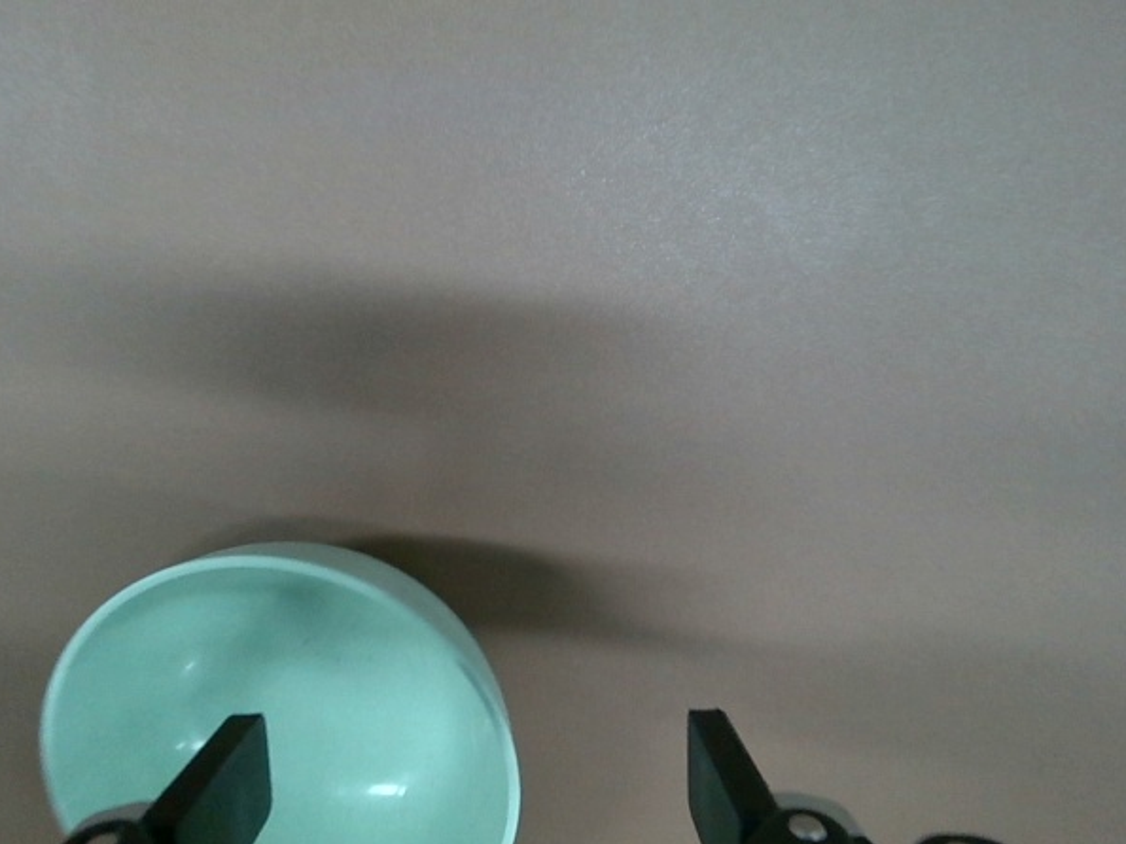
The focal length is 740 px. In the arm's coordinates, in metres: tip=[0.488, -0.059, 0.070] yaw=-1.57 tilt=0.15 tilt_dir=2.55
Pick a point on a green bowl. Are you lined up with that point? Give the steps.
Green bowl: at (396, 774)
Where the gripper would land: (512, 587)
Offset right in the image ~ -0.038 m
Offset up in the image ~ -0.063 m
Image right, in the arm's axes = (cos(yaw), sin(yaw)) = (cos(-1.57), sin(-1.57)) = (0.001, -1.000)
Image up, in the arm's axes = (-sin(yaw), cos(yaw)) = (1.000, 0.001)
Move = offset right * image right + offset up * image up = -0.038 * (0.001, -1.000) + (-0.063) * (1.000, 0.001) = (-0.063, 0.038) m
Target = tip + move = (0.488, -0.059) + (-0.063, 0.038) = (0.425, -0.021) m
Length of the move = sqrt((-0.063)**2 + 0.038**2) = 0.074 m
Lined up (within 0.02 m)? 0.074 >= 0.02, so no
